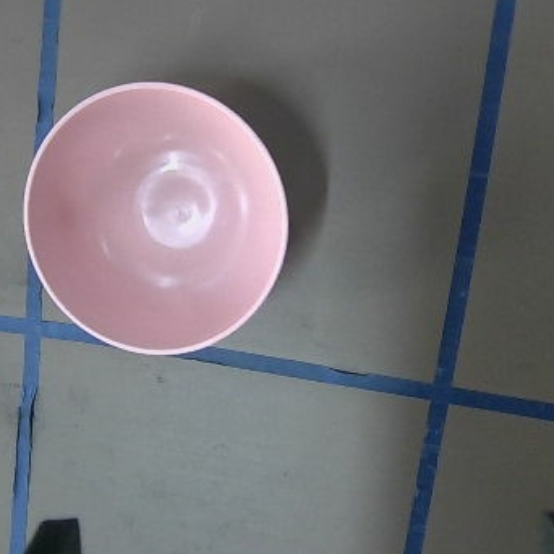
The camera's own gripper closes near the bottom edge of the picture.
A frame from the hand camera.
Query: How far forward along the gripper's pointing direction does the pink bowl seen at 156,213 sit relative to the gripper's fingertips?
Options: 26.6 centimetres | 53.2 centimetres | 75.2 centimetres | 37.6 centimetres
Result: 26.6 centimetres
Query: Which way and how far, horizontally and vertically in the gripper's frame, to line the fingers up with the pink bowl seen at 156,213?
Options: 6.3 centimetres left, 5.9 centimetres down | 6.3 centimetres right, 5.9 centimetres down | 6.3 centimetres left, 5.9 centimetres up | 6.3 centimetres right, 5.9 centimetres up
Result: 6.3 centimetres left, 5.9 centimetres up
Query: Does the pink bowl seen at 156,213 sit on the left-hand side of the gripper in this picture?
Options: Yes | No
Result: Yes
